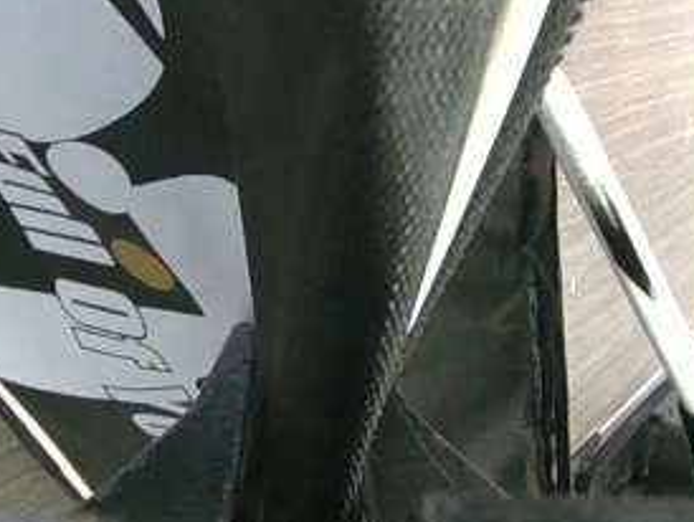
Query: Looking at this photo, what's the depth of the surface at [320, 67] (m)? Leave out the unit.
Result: 0.083
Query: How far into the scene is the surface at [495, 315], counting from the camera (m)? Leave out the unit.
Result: 0.275
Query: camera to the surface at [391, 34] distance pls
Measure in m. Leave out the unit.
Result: 0.079
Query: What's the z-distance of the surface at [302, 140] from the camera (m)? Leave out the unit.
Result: 0.088
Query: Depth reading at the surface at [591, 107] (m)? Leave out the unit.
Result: 0.540
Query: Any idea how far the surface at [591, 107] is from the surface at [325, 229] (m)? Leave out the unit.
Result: 0.477
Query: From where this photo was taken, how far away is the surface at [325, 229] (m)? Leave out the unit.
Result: 0.089
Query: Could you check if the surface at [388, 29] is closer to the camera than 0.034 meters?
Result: No.
